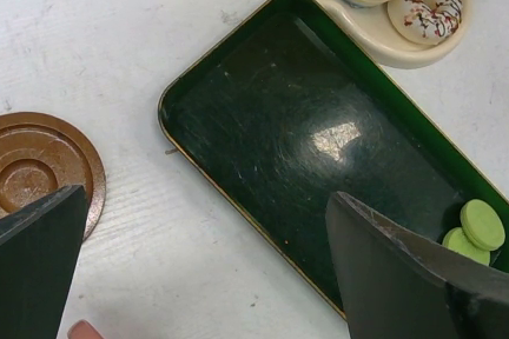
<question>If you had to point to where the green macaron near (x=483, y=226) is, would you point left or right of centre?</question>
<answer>right</answer>
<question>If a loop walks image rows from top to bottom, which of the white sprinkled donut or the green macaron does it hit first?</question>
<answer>the white sprinkled donut</answer>
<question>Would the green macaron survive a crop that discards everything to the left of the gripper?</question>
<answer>yes</answer>
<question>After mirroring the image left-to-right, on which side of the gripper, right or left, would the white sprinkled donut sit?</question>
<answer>left</answer>
